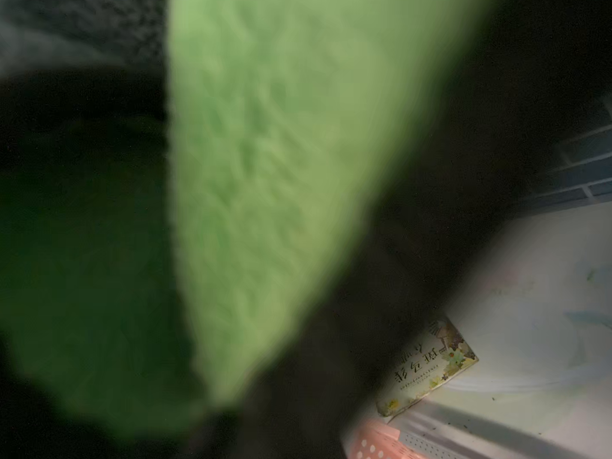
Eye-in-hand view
Question: Roughly how much farther back than the spot at pixel column 538, row 384 is the spot at pixel column 496, row 347?
[A] 0.114 m
[B] 0.062 m
[C] 0.209 m
Answer: [B]

Question: The spot at pixel column 585, row 134 — depth?
[A] 0.417 m
[B] 0.209 m
[C] 0.830 m
Answer: [A]

Question: Less than 0.6 m between the lens and the spot at pixel column 494, row 361?
[A] Yes
[B] No
Answer: [A]

Question: closer one? the spot at pixel column 566, row 261 / the spot at pixel column 252, row 424
[A] the spot at pixel column 252, row 424
[B] the spot at pixel column 566, row 261
Answer: [A]

Question: Estimate depth: the spot at pixel column 531, row 310.
[A] 0.694 m
[B] 0.146 m
[C] 0.246 m
[D] 0.413 m
Answer: [D]

Question: Say how far the spot at pixel column 496, row 347 is from the spot at pixel column 494, row 361.
Answer: 0.019 m

